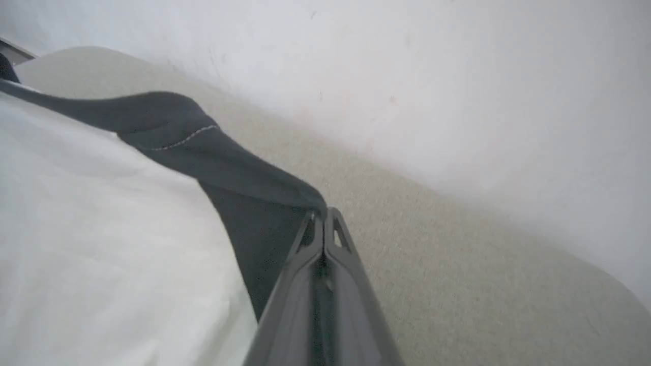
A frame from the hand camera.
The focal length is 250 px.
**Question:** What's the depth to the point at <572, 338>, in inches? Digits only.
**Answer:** 9.7

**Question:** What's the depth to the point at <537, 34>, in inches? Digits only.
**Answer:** 10.3

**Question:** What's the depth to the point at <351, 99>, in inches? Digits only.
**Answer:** 17.3

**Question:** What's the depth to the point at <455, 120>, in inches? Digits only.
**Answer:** 14.8

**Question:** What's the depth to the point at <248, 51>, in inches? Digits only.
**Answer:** 18.6

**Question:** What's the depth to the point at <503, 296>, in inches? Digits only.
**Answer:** 10.3

